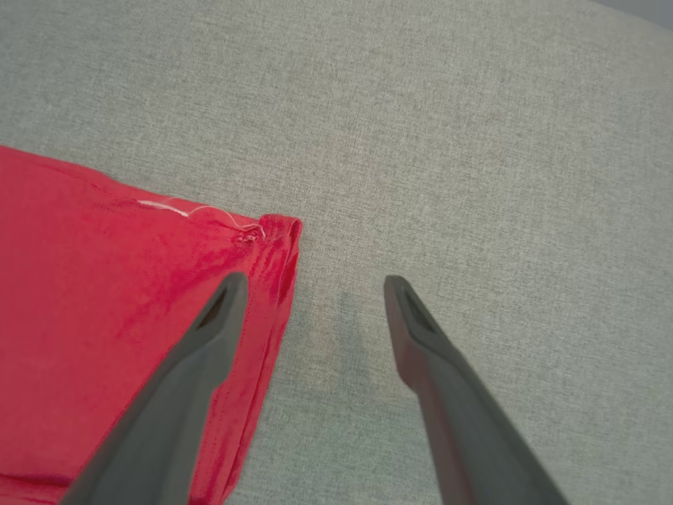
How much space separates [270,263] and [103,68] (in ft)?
0.490

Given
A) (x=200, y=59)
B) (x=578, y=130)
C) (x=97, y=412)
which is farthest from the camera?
(x=578, y=130)

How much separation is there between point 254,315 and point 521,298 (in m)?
0.145

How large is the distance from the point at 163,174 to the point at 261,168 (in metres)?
0.053

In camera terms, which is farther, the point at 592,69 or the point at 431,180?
the point at 592,69

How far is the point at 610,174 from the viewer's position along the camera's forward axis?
219 mm

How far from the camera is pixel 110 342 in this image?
0.536ft

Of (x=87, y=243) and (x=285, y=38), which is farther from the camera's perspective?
(x=285, y=38)

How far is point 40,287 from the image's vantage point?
161mm

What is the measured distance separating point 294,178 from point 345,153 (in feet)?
0.106

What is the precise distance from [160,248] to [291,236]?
0.226 feet

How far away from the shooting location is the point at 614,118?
0.743ft

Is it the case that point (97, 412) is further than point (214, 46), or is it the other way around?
point (214, 46)

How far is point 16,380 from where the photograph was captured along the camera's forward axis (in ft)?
0.509

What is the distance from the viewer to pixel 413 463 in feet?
0.597

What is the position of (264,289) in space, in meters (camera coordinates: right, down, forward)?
(-0.037, 0.019, 0.173)

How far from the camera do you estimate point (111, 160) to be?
0.572 ft

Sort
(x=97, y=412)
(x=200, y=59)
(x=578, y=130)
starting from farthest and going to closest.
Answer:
(x=578, y=130), (x=200, y=59), (x=97, y=412)

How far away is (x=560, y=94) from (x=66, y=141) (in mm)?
293

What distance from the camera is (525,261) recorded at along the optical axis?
201 millimetres

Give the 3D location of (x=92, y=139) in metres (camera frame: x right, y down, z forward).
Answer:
(-0.134, -0.062, 0.174)

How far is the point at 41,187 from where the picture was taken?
0.546 feet

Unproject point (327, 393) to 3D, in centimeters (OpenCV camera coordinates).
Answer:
(-0.5, 7.3, 17.8)
